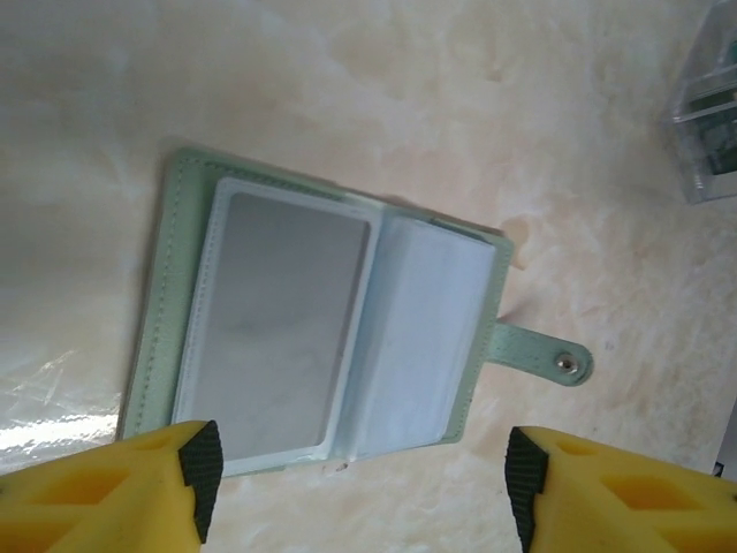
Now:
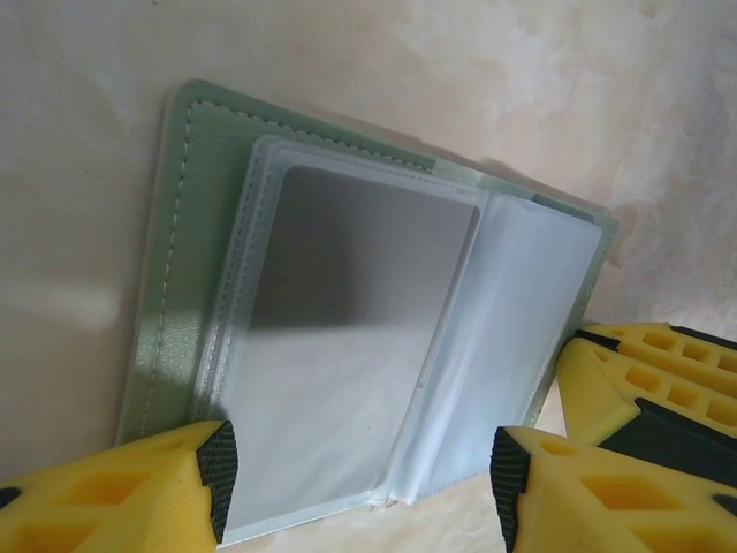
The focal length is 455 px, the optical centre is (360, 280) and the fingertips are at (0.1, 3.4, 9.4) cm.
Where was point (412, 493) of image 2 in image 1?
[352, 449]
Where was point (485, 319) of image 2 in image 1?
[394, 313]
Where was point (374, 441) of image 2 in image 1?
[313, 401]
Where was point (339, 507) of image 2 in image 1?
[288, 458]
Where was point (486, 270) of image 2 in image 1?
[391, 274]
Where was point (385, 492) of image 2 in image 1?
[328, 448]
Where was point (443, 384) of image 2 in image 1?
[368, 364]
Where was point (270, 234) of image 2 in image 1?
[221, 242]
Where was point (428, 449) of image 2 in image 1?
[363, 419]
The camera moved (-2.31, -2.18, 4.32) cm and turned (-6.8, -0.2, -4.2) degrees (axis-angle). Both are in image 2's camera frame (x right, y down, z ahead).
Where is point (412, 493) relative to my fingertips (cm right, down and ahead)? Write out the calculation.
Same point in image 1: (352, 449)
Lens distortion: small
Corrected for the turn = (352, 449) rotated by (6.8, 0.2, 4.2) degrees = (344, 389)
Parallax in y = 389 - 493 = -104 px
Pixels from centre = 389 - 280 = 109 px
Depth = (focal length × move down - pixels from centre × move ahead) / parallax = (455 × (-2.18) - 109 × 4.32) / (-104) = (-991.9 - 470.88) / (-104) = -1462.78 / (-104) = 14.1 cm
Right of the camera = (x - centre x) × depth / focal length = (412 - 360) × 14.1 / 455 = 1.6 cm
Down from the camera = (y - centre y) × depth / focal length = (493 - 280) × 14.1 / 455 = 6.6 cm
Offset = (right, down, depth) - fingertips = (1.6, 6.6, 14.1) - (0.1, 3.4, 9.4) = (1.5, 3.2, 4.7) cm
Between the fingers? no
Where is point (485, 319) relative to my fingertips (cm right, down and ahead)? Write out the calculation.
Same point in image 1: (394, 313)
Lens distortion: small
Corrected for the turn = (394, 313) rotated by (6.8, 0.2, 4.2) degrees = (395, 261)
Parallax in x = 395 - 485 = -90 px
Pixels from centre = 395 - 360 = 35 px
Depth = (focal length × move right - pixels from centre × move ahead) / parallax = (455 × (-2.31) - 35 × 4.32) / (-90) = (-1051.05 - 151.2) / (-90) = -1202.25 / (-90) = 13.4 cm
Right of the camera = (x - centre x) × depth / focal length = (485 - 360) × 13.4 / 455 = 3.7 cm
Down from the camera = (y - centre y) × depth / focal length = (319 - 280) × 13.4 / 455 = 1.1 cm
Offset = (right, down, depth) - fingertips = (3.7, 1.1, 13.4) - (0.1, 3.4, 9.4) = (3.6, -2.3, 4.0) cm
Between the fingers? no
